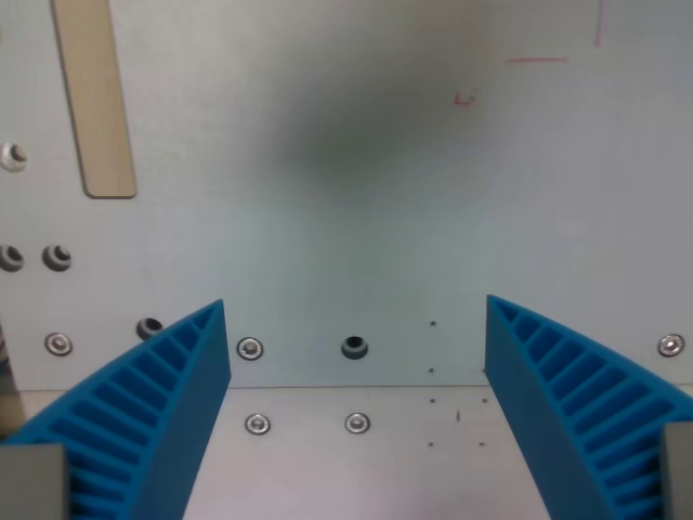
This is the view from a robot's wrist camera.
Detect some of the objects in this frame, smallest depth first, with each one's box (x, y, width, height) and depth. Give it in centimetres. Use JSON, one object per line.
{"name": "wooden strip", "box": [53, 0, 83, 198], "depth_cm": 36.3}
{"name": "metal screw", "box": [0, 143, 28, 29], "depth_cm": 39.1}
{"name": "metal screw", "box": [42, 245, 29, 27], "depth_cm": 41.6}
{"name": "metal screw", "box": [0, 246, 24, 26], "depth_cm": 41.6}
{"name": "metal screw", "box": [135, 317, 29, 23], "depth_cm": 43.3}
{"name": "metal screw", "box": [44, 333, 29, 23], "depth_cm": 43.8}
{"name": "metal screw", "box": [236, 337, 27, 24], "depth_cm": 43.8}
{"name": "metal screw", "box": [657, 334, 28, 24], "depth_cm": 44.0}
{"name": "metal screw", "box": [341, 336, 28, 25], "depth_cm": 44.2}
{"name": "metal screw", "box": [245, 414, 26, 21], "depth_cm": 46.0}
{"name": "metal screw", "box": [345, 413, 25, 21], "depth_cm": 46.1}

